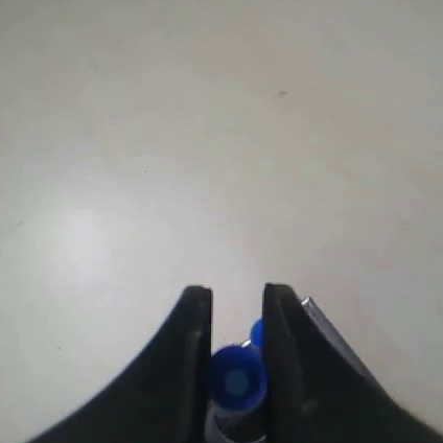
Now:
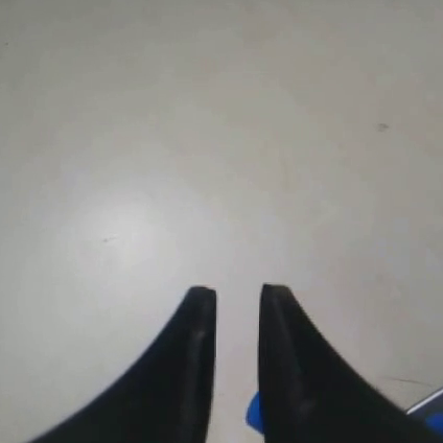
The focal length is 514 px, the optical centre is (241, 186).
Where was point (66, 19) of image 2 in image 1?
out of view
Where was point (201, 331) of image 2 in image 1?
on the gripper
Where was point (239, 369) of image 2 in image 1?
hidden
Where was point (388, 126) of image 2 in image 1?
[287, 94]
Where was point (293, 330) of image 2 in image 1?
on the gripper
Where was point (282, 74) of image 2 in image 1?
[189, 53]
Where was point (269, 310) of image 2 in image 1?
on the gripper
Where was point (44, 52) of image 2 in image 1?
out of view
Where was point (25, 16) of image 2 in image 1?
out of view
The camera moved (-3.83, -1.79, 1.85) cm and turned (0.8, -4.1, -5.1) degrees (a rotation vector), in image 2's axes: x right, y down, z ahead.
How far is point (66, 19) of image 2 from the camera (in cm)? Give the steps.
Match in image 1: out of view, so can't triangulate
Depth by eye ≈ 53.9 cm
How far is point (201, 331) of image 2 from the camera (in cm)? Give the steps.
Match in image 1: it moves with the camera, so can't triangulate
Depth by eye ≈ 9.3 cm
